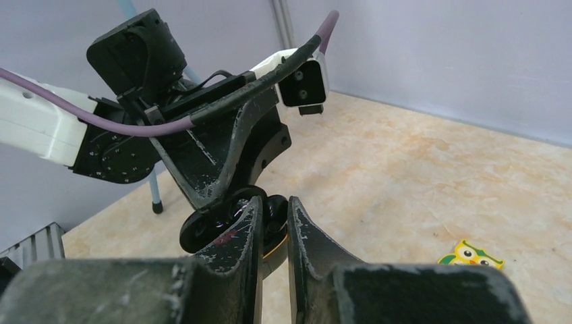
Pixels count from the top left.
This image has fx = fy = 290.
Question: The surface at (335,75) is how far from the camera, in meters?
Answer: Approximately 0.806 meters

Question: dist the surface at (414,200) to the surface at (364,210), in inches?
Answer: Approximately 3.1 inches

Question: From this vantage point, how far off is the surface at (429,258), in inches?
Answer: Approximately 14.7 inches

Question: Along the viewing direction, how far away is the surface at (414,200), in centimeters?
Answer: Approximately 45.0 centimeters

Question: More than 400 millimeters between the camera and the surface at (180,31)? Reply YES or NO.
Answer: YES

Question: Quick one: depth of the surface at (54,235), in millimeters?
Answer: Approximately 601 millimeters

